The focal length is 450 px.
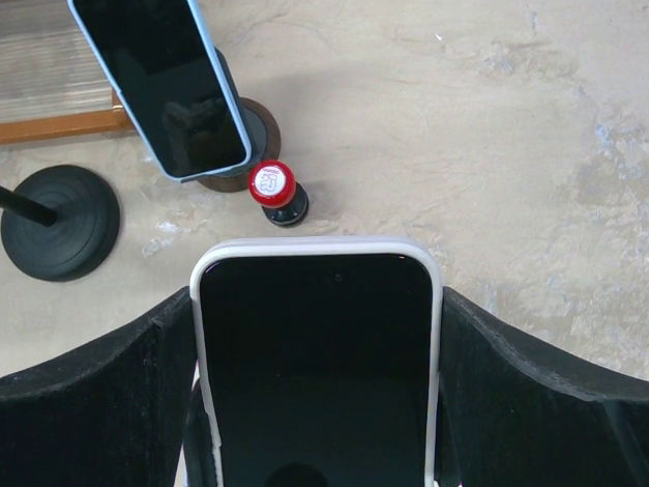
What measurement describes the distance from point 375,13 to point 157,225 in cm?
29.2

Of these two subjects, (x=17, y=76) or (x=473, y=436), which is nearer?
(x=473, y=436)

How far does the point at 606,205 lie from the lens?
384 millimetres

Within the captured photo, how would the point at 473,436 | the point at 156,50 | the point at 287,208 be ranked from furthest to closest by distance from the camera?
the point at 287,208
the point at 156,50
the point at 473,436

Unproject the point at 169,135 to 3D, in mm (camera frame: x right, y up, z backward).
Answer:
(-118, 82, -340)

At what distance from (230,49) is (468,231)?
290 millimetres

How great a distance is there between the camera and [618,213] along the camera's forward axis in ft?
1.253

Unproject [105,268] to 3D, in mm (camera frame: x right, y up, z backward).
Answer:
(-204, -24, -416)

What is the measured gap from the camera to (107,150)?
0.439 meters

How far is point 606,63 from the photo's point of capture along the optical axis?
0.408 m

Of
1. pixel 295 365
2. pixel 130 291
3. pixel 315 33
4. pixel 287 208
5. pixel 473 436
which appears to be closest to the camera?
pixel 473 436

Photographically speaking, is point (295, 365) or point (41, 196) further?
point (41, 196)

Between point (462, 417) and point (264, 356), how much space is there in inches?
2.38

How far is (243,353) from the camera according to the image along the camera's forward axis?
5.49 inches

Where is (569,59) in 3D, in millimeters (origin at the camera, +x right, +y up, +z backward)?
(225, 169, -412)

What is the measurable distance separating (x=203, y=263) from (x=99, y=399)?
0.061m

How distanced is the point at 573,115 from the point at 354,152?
0.199m

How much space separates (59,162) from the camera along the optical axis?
44.2 cm

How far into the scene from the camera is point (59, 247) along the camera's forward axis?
404mm

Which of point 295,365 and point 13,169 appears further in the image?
point 13,169

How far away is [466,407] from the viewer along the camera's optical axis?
4.36 inches

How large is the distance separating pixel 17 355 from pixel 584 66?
584 millimetres

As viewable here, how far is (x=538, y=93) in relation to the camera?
1.342 feet
